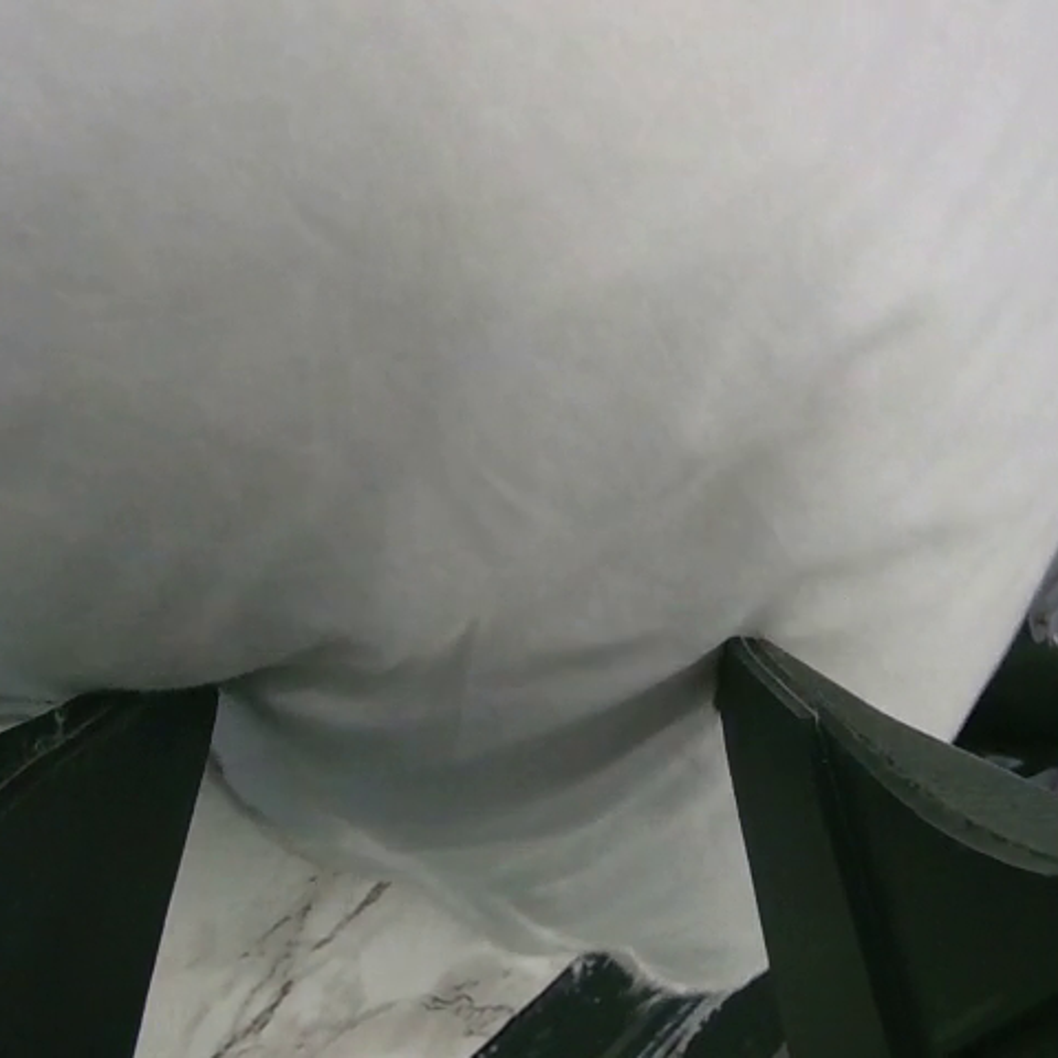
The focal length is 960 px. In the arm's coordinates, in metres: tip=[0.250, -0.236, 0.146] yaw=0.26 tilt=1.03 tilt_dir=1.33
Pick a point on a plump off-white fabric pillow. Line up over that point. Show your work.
Plump off-white fabric pillow: at (382, 358)
Where the gripper would land: (472, 660)
Gap right in the image ≈ -0.033 m
Gap up in the image ≈ 0.039 m
Image right, in the arm's axes = (cos(yaw), sin(yaw)) = (cos(0.26), sin(0.26)) = (0.966, 0.257)
Image up, in the arm's axes = (-sin(yaw), cos(yaw)) = (-0.257, 0.966)
Move = gap right × image right + gap up × image up = -0.033 × (0.966, 0.257) + 0.039 × (-0.257, 0.966) = (-0.042, 0.029) m
Goal = tip + move = (0.250, -0.236) + (-0.042, 0.029) = (0.208, -0.207) m
Length of the move = √((-0.042)² + 0.029²) = 0.051 m
Already lined up (within 0.02 m)? 0.051 ≥ 0.02, so no
